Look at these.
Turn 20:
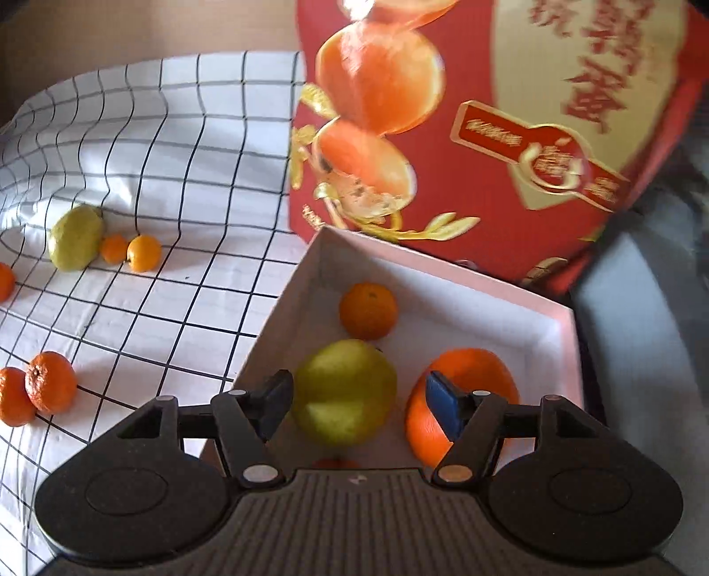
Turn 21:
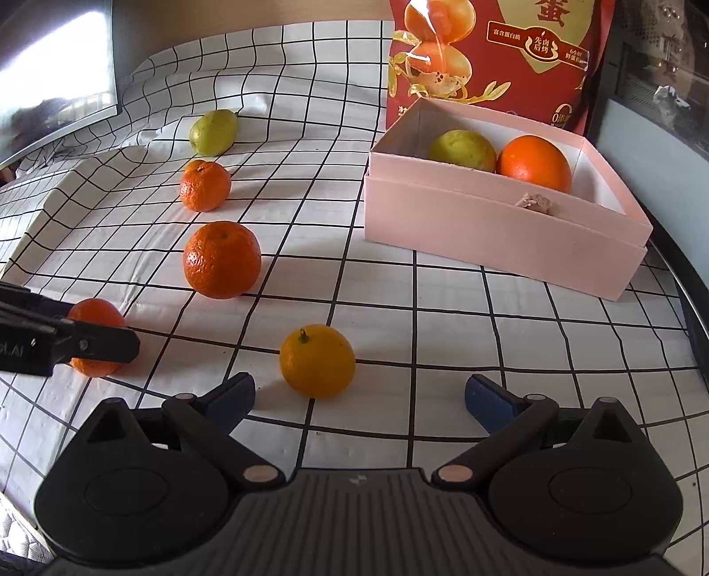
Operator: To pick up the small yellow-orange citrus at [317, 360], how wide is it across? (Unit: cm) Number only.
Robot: 3.4
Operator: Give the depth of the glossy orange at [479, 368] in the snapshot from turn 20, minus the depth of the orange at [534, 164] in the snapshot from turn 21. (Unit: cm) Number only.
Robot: -5.3
